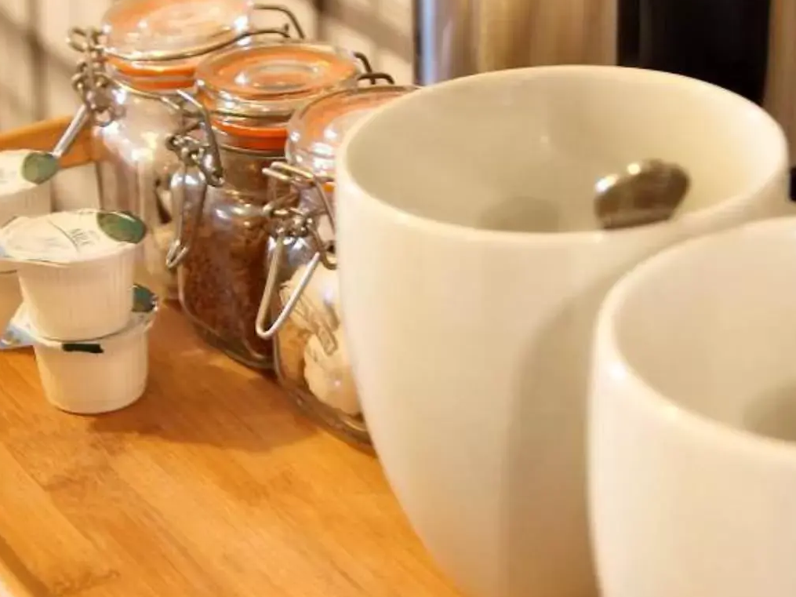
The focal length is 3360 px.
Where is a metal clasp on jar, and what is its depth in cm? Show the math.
Location: (287, 237)
Edge pixels: (268, 343), (303, 166)
Size in the image = √((303 − 268)² + (343 − 166)²) = 180 px
True size ≈ 4.6 cm
Distance from the camera = focal length × true size / size in the image = 3360 × 4.6 / 180 = 85.9 cm
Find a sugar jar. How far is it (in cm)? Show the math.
Location: (315, 263)
Edge pixels: (306, 413), (320, 98)
Size in the image = √((320 − 306)² + (413 − 98)²) = 315 px
True size ≈ 7.9 cm
Distance from the camera = focal length × true size / size in the image = 3360 × 7.9 / 315 = 84.3 cm
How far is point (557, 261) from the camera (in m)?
0.70
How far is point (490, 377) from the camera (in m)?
0.71
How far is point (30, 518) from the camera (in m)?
0.81
